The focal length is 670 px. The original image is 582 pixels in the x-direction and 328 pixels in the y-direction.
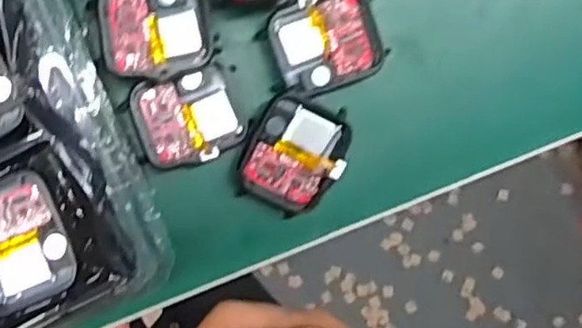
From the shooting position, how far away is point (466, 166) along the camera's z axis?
12.13 inches

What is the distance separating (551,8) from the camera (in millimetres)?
319

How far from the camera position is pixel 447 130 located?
306 millimetres

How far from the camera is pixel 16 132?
0.214 meters

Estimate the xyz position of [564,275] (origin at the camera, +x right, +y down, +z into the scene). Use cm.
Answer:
(38.8, 16.3, 111.8)

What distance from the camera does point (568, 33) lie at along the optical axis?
0.321 m

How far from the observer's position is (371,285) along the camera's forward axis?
103.3 cm

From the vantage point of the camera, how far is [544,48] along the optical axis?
0.319 metres

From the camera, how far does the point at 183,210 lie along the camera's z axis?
0.275 meters

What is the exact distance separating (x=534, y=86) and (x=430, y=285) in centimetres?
77.5

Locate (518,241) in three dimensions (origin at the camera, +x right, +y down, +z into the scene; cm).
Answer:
(32.1, 11.2, 109.6)

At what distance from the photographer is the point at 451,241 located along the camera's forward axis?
3.499ft

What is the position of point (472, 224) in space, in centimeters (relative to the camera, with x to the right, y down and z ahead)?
(25.4, 8.7, 107.6)
